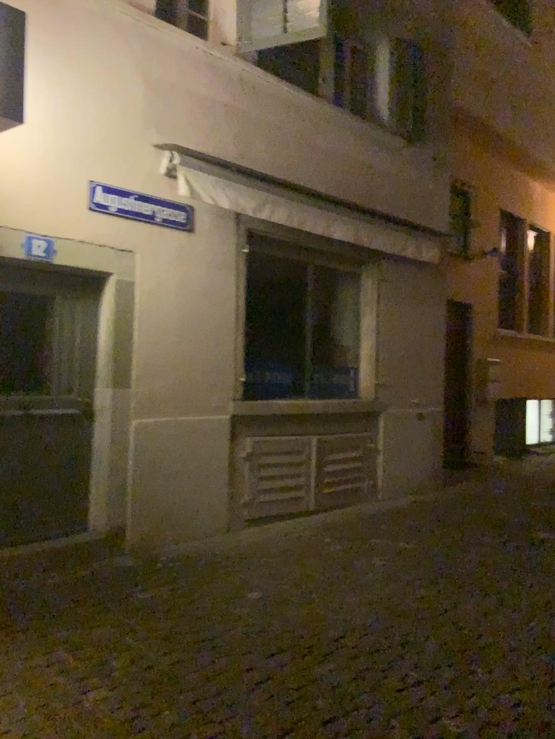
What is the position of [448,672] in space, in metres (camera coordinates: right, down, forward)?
(0.86, 1.57, 3.11)

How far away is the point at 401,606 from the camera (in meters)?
3.90

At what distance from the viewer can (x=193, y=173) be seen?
4.87 meters

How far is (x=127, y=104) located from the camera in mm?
4668

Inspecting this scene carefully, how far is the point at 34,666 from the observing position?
297cm

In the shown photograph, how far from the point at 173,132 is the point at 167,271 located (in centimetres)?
112

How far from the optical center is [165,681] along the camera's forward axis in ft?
9.50

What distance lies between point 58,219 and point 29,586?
243cm

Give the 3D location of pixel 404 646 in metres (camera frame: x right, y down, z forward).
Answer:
(0.70, 1.55, 3.36)

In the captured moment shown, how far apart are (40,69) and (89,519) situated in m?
3.15

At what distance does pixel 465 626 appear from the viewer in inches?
144

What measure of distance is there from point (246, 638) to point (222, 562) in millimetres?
1103

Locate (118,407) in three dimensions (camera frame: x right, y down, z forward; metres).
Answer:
(-1.19, 0.35, 4.68)

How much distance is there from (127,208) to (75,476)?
6.66ft

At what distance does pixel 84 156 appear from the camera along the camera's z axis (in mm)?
4395

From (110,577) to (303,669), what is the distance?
1583 millimetres

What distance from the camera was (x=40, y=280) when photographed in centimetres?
436

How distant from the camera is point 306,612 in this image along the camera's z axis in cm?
373
